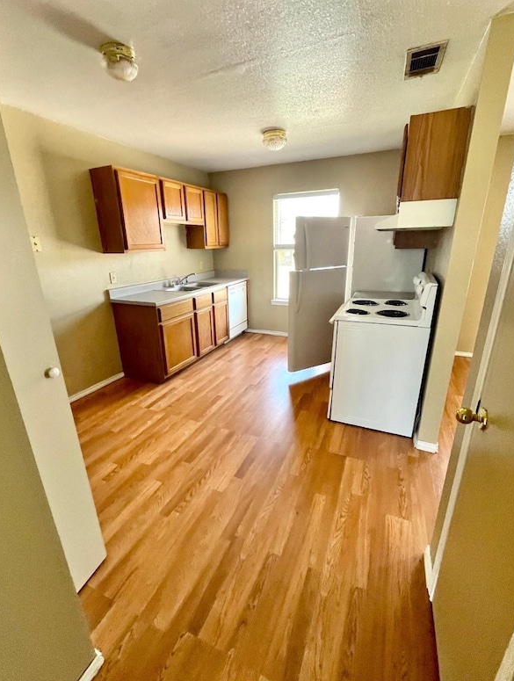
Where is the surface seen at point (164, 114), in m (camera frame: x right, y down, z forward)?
(-0.74, -1.79, 2.32)

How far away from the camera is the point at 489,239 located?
133 inches

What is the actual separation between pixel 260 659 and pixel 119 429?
182 centimetres

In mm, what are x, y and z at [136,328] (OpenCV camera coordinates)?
(-1277, -126, 3061)

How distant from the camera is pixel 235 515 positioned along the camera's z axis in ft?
5.30

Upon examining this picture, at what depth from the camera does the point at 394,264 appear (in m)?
2.89

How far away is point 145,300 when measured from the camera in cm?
293

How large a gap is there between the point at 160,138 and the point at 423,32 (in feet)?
7.52

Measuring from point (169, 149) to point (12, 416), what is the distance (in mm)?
3451

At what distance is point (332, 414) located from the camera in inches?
97.0

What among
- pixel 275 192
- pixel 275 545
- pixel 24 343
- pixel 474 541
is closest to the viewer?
pixel 474 541

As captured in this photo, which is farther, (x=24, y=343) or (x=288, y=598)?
(x=288, y=598)

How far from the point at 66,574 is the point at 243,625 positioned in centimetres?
71

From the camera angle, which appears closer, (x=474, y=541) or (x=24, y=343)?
(x=474, y=541)

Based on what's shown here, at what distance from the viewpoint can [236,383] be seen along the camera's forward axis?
315 cm

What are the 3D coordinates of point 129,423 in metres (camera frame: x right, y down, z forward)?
(-1.09, 0.71, 2.47)

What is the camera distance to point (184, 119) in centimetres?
245

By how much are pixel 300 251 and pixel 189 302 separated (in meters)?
1.34

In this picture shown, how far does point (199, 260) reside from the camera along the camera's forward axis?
176 inches

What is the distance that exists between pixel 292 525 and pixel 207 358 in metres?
2.55

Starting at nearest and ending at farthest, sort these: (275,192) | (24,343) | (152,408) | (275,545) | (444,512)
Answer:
(24,343) < (444,512) < (275,545) < (152,408) < (275,192)

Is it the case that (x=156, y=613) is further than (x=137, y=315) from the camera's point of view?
No

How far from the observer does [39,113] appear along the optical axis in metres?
2.27
